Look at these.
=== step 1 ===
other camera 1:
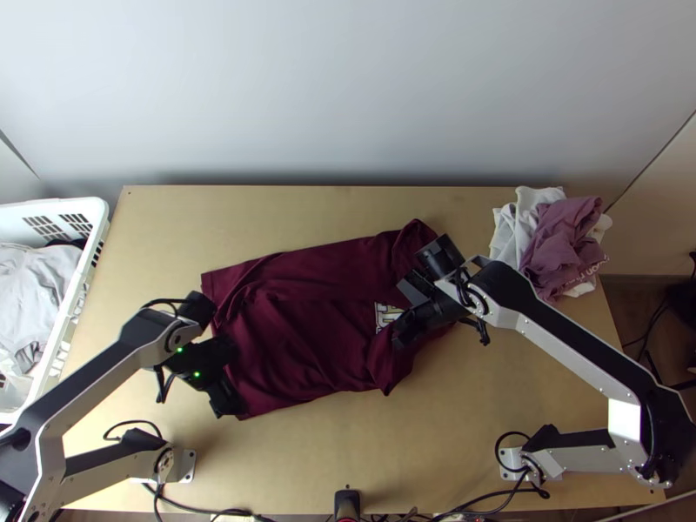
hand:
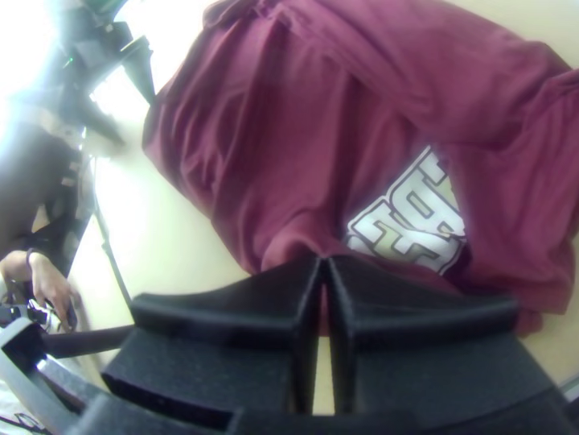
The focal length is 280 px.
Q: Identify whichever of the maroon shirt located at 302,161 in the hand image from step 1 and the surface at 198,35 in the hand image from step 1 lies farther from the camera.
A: the surface at 198,35 in the hand image from step 1
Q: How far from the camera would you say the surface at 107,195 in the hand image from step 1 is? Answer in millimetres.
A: about 406 mm
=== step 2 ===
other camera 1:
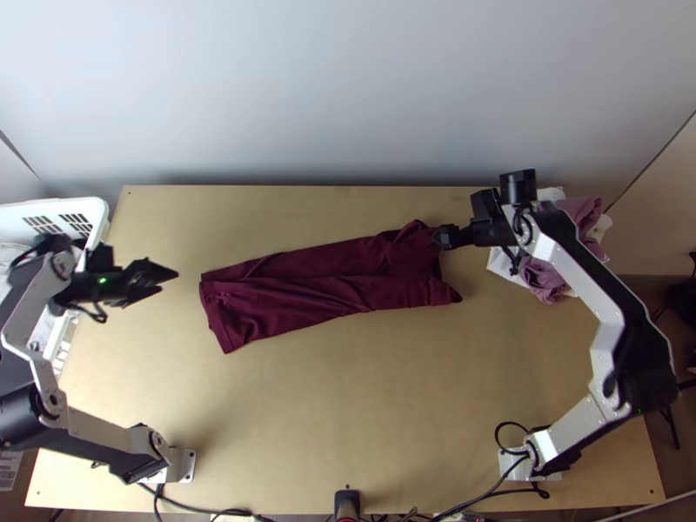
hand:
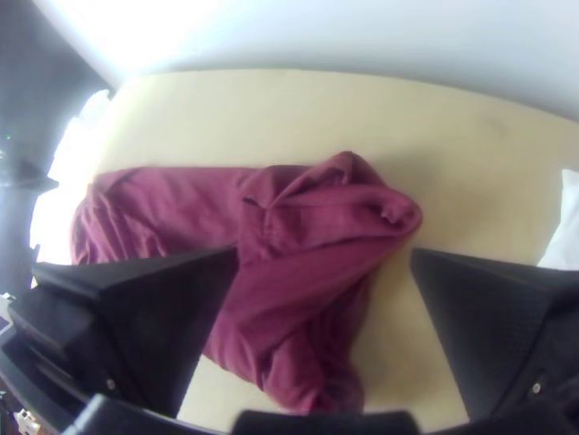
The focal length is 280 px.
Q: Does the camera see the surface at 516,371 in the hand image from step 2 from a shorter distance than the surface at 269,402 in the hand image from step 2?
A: yes
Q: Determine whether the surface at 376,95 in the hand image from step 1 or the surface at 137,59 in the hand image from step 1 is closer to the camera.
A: the surface at 376,95 in the hand image from step 1
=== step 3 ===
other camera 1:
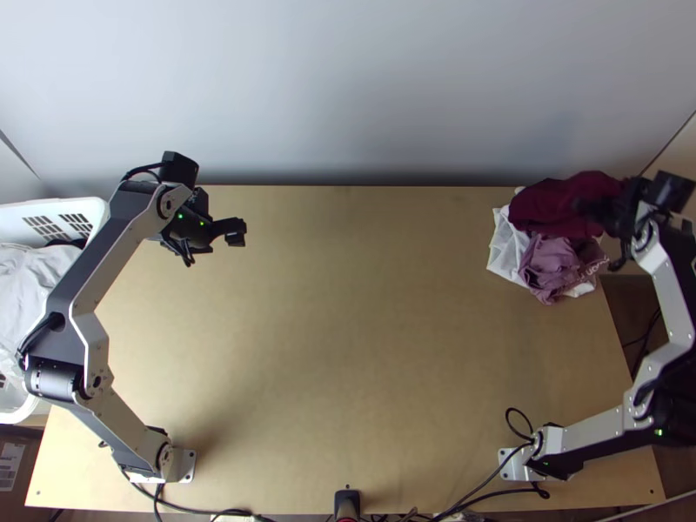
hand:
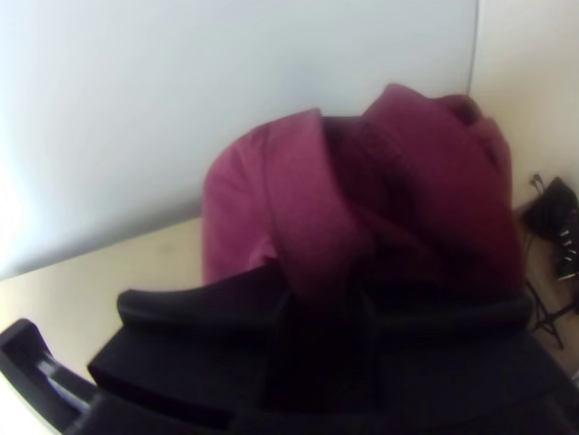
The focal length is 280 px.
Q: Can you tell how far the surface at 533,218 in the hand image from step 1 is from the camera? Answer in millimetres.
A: about 141 mm
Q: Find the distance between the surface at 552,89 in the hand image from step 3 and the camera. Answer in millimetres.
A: about 448 mm
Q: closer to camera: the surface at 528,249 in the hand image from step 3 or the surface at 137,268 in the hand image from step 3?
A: the surface at 137,268 in the hand image from step 3
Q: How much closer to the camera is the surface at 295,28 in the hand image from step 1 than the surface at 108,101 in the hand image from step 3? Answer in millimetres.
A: 63 mm
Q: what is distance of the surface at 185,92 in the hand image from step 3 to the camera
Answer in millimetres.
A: about 362 mm
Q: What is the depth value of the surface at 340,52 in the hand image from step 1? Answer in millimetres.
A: about 242 mm
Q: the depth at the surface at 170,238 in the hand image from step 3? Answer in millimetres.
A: about 398 mm
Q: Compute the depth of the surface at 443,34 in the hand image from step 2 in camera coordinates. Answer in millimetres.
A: about 282 mm
